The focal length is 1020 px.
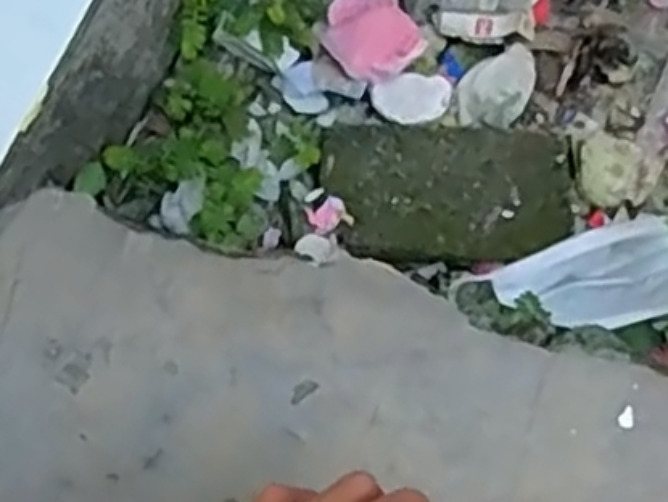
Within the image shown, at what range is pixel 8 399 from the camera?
49.3 cm

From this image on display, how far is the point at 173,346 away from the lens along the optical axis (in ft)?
1.629

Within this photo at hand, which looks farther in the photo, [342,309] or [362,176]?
[362,176]

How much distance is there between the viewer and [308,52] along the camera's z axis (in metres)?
0.663

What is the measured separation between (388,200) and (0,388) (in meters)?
0.249

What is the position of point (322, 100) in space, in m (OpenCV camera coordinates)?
(-0.007, -0.098, 0.659)

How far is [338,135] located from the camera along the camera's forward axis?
626 mm

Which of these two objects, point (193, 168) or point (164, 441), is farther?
point (193, 168)

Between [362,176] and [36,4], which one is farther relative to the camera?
[362,176]

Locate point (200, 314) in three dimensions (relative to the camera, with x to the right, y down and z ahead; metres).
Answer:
(-0.066, 0.031, 0.501)

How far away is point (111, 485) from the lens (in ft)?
1.586

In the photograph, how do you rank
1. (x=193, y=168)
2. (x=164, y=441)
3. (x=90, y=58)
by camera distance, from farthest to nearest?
(x=193, y=168) > (x=90, y=58) > (x=164, y=441)

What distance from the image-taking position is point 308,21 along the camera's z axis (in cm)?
67.0

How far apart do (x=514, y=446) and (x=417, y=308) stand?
0.081 metres

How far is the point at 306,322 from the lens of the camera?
0.500 m

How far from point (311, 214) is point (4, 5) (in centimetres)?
20.8

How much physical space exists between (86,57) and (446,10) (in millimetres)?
245

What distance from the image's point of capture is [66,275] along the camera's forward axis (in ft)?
1.665

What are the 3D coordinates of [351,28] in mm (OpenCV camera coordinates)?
(11, -142, 646)

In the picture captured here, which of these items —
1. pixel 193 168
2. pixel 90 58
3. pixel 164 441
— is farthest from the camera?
pixel 193 168

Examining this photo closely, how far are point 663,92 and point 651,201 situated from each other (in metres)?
0.087

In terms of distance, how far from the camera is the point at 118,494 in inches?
18.99

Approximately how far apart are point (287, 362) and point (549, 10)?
1.058 feet
